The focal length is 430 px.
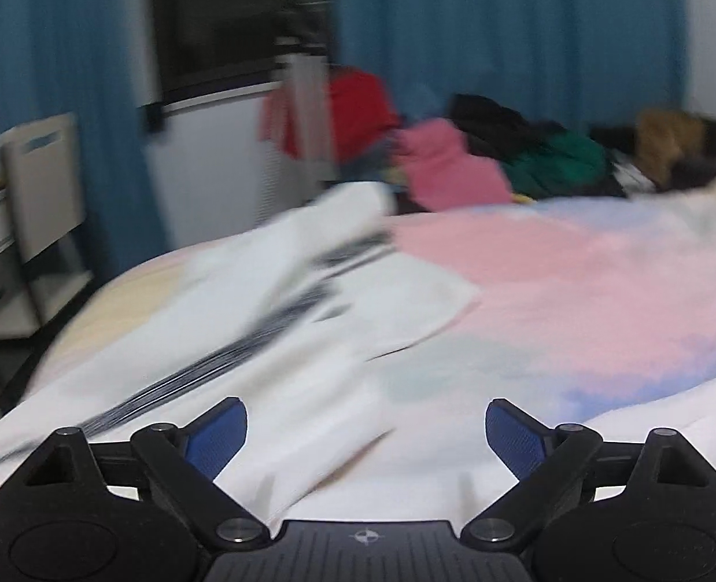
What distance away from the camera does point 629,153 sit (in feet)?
4.94

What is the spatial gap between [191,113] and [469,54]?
116.8 centimetres

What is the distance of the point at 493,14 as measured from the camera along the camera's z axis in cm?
138.9

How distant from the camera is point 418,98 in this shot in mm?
1550

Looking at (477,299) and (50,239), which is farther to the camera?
(50,239)

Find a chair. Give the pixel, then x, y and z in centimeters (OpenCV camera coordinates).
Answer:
[45,187], at (-95.8, -31.7, 104.9)

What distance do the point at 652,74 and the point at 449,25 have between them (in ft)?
3.10

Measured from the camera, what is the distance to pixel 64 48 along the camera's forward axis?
4.482ft

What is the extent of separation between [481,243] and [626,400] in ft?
1.05

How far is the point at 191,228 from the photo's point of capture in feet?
6.12

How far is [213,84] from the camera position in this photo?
1658 mm

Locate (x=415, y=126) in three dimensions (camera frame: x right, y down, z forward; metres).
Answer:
(0.210, -0.608, 1.518)

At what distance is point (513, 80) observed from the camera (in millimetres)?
1509

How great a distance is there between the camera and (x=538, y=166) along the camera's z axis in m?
1.23

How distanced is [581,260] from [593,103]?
141.6cm

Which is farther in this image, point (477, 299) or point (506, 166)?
point (506, 166)

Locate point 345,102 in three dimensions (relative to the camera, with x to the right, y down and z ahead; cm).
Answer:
(-4.3, -60.4, 130.1)

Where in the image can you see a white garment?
[259,338]

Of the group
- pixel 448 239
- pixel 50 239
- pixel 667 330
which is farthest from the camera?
pixel 50 239

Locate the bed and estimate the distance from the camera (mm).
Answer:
(583, 274), 486 mm
